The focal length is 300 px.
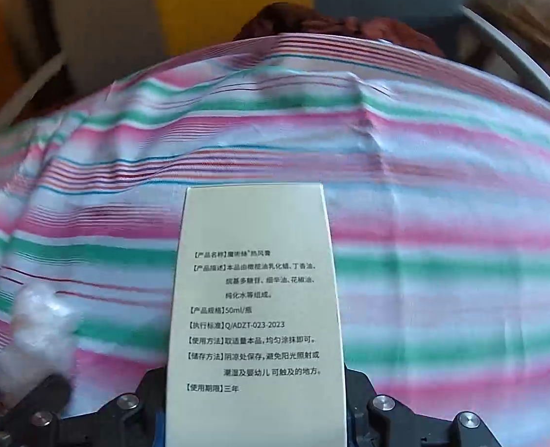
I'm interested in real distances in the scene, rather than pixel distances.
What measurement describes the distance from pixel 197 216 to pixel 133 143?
158 millimetres

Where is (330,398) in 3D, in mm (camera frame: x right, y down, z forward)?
(16, 46, 70)

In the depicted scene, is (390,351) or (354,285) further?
(354,285)

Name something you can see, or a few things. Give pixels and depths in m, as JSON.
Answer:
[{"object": "pale box", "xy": [253, 323], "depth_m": 0.082}]

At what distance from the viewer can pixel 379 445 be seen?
0.06 m

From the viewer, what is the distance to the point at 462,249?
0.479ft

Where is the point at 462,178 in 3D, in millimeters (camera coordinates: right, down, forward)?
(127, -34, 175)

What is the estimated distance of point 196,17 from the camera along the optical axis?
0.61 meters

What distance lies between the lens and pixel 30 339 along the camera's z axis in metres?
0.10

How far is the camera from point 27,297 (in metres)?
0.11

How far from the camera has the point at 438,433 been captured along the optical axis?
0.06 m

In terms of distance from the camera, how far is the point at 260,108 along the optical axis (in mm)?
224

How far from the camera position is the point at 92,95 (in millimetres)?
360

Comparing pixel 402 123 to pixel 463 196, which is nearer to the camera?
pixel 463 196

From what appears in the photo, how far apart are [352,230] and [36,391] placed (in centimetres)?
18.4

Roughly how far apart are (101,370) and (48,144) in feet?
0.86

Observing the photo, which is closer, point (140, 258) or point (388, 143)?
point (140, 258)

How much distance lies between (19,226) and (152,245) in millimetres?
132
